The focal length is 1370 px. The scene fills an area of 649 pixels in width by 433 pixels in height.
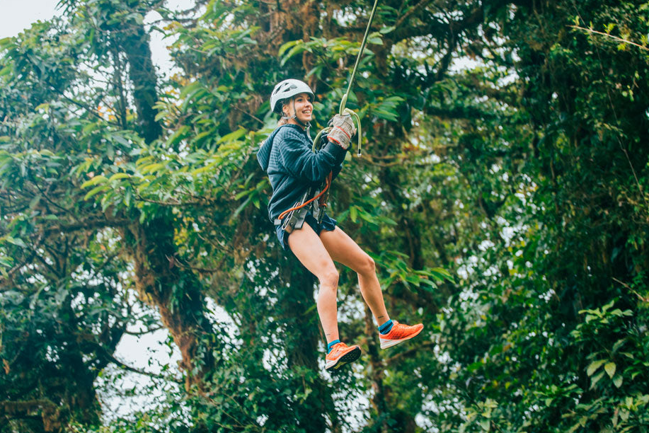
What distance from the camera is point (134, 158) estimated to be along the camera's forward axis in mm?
15267

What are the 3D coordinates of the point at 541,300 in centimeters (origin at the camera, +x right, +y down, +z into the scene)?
(214, 83, 1355)

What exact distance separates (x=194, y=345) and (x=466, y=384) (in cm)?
304

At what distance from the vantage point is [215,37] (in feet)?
44.3

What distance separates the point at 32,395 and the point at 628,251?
7.35 metres

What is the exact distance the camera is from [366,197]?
12.1m

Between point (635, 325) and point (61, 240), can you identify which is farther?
point (61, 240)

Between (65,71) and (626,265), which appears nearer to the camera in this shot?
(626,265)

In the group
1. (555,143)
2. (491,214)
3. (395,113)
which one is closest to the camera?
(395,113)

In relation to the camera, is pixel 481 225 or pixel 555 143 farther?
pixel 481 225

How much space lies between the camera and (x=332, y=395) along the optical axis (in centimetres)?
1506

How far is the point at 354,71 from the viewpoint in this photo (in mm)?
6082

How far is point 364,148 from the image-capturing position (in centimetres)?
1538

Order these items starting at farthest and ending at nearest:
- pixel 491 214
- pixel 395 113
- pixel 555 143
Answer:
pixel 491 214 → pixel 555 143 → pixel 395 113

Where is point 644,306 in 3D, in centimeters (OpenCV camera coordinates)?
(265, 75, 1138)

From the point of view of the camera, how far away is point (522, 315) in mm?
14476

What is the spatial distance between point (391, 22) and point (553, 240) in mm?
3055

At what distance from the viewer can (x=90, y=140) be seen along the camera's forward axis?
15023 mm

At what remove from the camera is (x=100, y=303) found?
16.0m

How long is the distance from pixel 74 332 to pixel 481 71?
6126mm

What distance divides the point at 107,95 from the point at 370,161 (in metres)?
3.93

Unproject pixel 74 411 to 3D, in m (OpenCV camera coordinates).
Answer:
(-2.91, 2.27, 15.99)

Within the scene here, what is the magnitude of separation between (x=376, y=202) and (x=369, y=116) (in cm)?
90
